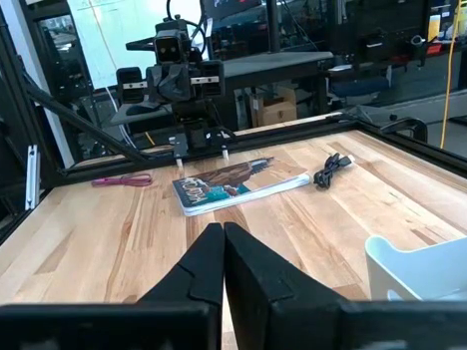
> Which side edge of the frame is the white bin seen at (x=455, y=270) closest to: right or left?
right
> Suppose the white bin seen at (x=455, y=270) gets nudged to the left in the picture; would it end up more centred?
yes
